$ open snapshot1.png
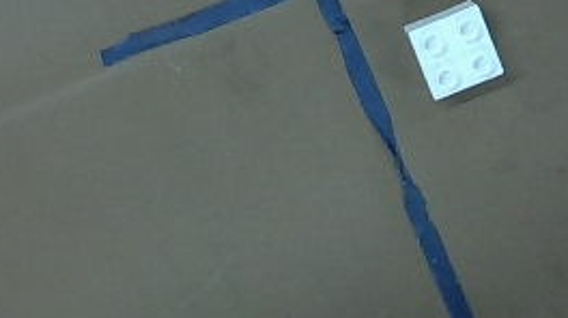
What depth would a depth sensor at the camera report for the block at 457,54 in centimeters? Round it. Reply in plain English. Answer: 42 centimetres or so.
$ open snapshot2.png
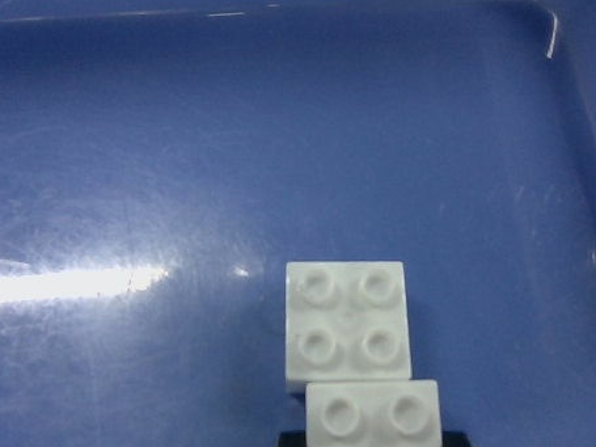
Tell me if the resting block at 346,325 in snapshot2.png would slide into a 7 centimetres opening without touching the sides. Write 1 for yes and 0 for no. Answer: 1
